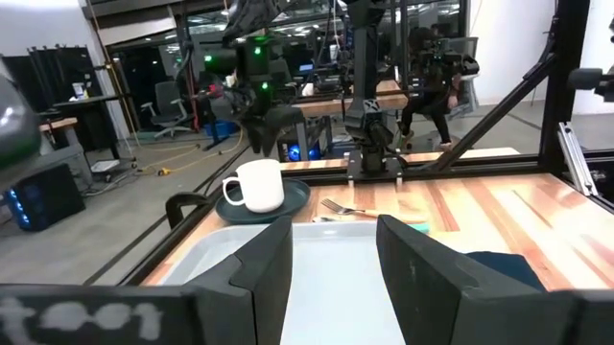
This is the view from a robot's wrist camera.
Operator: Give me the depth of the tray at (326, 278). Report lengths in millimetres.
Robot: Somewhere near 432 millimetres.
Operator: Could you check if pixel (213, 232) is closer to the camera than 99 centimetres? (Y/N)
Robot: Y
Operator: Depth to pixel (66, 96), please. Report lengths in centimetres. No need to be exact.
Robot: Somewhere near 359 centimetres.
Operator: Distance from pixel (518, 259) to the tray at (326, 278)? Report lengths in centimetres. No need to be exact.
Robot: ~25 centimetres
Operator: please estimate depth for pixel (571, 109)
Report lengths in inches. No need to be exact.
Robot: Close to 24 inches.
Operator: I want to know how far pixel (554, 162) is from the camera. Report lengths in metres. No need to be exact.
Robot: Roughly 0.64 metres.
